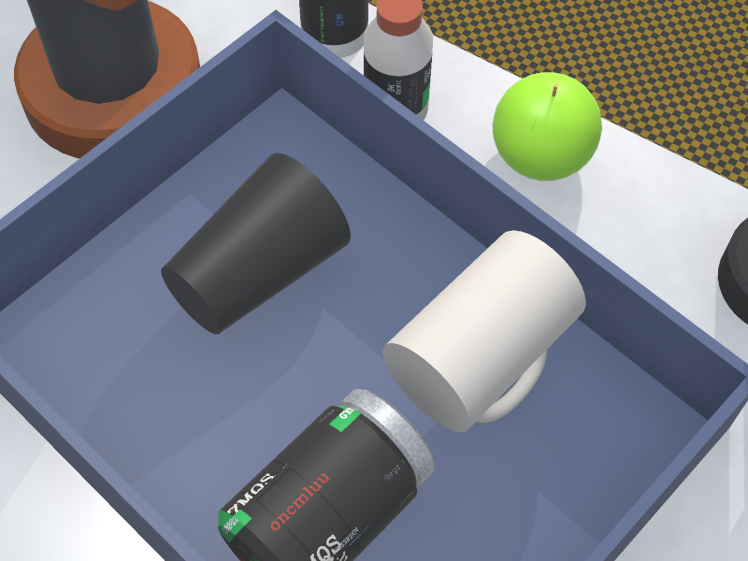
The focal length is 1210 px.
Question: Can you estimate how far the jar at pixel (330,486) is from the bottle at pixel (400,53)? I need it in millimeters.
Answer: 302 millimetres

Question: Report the depth value at the mug at pixel (486,333). I need it in millimeters.
Answer: 679 millimetres

Question: Estimate the distance between the camera and the jar at pixel (330,486). I need it in millimeters.
Answer: 659 millimetres

Question: Check the photo: how much farther is point (714,42) than the cup at pixel (256,244)? I need it in millimeters.
Answer: 1025 millimetres

Question: How far into the scene is the bottle at pixel (400,53), counting from the camera? I need it in millimeters.
Answer: 802 millimetres

Question: Say the depth of point (501,140). I need it in millimeters.
Answer: 818 millimetres

Question: How far is point (585,285) from the mug at pixel (486,333)? I need it in millimeters.
Answer: 108 millimetres

Question: Estimate depth: point (57,338). I need it in millimeters.
Answer: 783 millimetres

